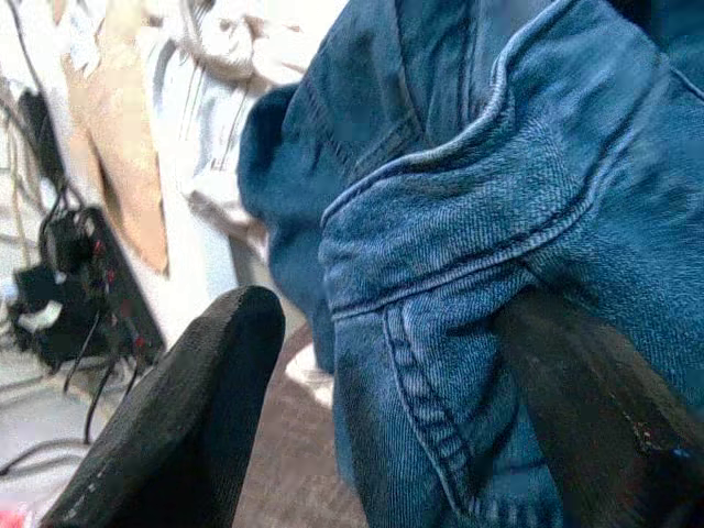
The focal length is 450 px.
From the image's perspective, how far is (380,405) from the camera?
11.2 centimetres

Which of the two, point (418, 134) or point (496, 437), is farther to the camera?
point (418, 134)

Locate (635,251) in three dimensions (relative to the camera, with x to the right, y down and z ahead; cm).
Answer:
(6.0, -0.4, 9.4)

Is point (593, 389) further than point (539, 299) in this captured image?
No

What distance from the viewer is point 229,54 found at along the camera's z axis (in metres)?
0.32

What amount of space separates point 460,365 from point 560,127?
5.9 centimetres

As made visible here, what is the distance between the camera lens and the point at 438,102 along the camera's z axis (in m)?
0.13

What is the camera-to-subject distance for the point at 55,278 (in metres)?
0.62

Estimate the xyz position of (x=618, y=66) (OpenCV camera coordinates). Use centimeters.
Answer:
(6.1, -4.6, 10.2)

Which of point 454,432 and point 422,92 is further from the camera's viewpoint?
point 422,92

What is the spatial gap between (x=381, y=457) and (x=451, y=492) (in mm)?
18

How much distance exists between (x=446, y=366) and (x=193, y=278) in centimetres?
40.4

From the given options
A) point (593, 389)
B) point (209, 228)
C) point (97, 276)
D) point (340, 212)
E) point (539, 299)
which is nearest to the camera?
point (593, 389)

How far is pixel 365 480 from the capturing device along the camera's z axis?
113mm

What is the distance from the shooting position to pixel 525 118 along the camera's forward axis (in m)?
0.10

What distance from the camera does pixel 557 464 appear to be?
0.259ft

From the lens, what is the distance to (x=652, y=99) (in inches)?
3.96

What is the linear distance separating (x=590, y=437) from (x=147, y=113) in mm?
451

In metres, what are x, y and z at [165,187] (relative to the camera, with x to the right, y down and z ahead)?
(-0.184, -0.080, 0.442)

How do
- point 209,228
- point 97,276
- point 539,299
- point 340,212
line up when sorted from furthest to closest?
1. point 97,276
2. point 209,228
3. point 340,212
4. point 539,299

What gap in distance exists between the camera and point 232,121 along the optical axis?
36.6 centimetres

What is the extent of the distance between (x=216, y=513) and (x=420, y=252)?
6.8cm

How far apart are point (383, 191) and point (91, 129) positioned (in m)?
0.58
